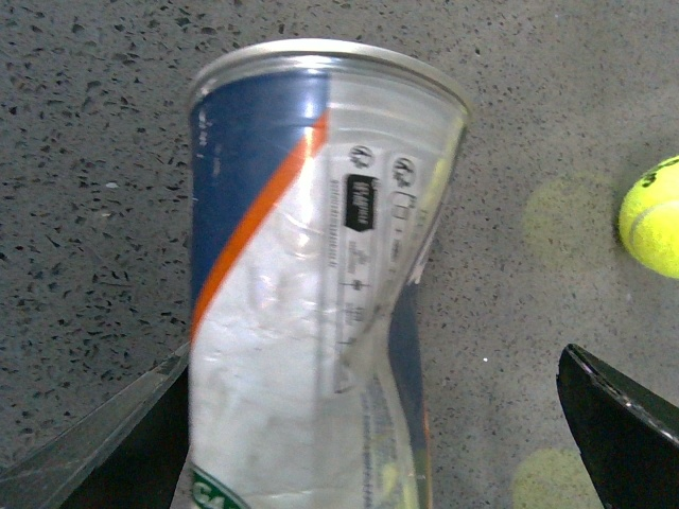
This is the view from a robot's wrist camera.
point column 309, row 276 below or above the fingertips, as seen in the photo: above
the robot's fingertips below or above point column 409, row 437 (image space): above
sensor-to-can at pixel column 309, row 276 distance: 7.0 centimeters
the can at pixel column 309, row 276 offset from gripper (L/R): left by 1.3 centimeters
